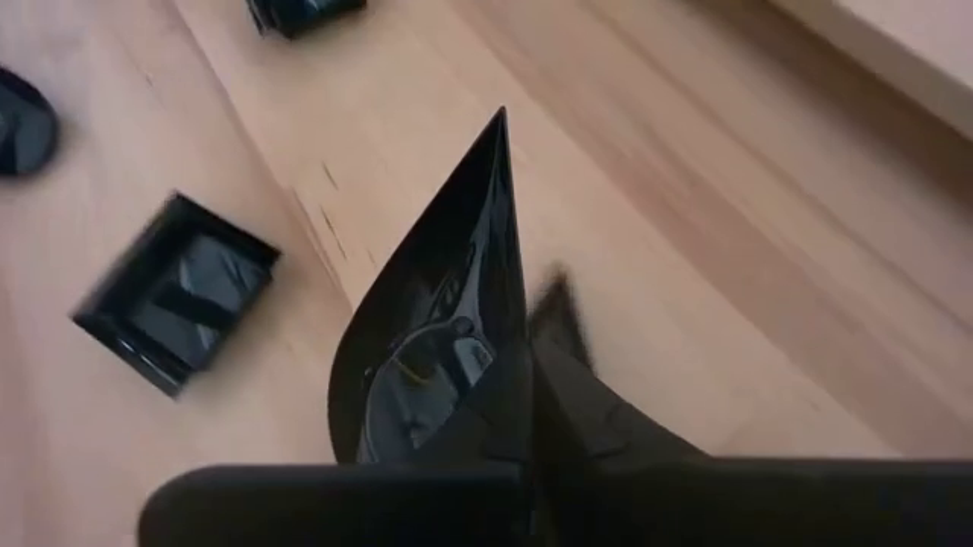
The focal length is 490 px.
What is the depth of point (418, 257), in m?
0.13
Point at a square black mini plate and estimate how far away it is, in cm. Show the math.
Pixel: (177, 290)
Opposite edges: (125, 359), (230, 224)
Size in pixels = √((230 − 125)² + (359 − 224)²) = 171 px
Physical size ≈ 6.2 cm
Distance = focal length × physical size ÷ size in pixels = 490 × 6.2 ÷ 171 = 17.8 cm
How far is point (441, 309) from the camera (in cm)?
12.8
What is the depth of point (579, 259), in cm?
18.1
